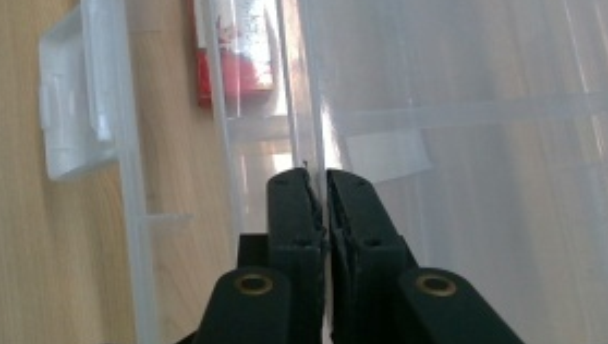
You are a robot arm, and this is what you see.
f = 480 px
**Is the spot at pixel (199,264) set back farther from the camera than the spot at pixel (123,62)? Reply YES or NO.**
YES

**Ranking the spot at pixel (66,327) and the spot at pixel (83,114) by distance from the camera, which comes out farther?**
the spot at pixel (66,327)

**depth of the spot at pixel (561,236)
No need to be exact.**
approx. 21 cm

**Of the spot at pixel (373,38) and the spot at pixel (16,101), which has the smaller depth?**
the spot at pixel (373,38)

**Distance between the spot at pixel (199,264) and the spot at pixel (123,62) please
No need to be exact.**
approx. 12 cm

**How far is it from the spot at pixel (561,236) over to the spot at pixel (66,327)? No need to be exact.**
approx. 24 cm

**Not the pixel distance, the real one: how far is the spot at pixel (83,114) from the spot at pixel (373,38)? No need to be exact.**
approx. 13 cm

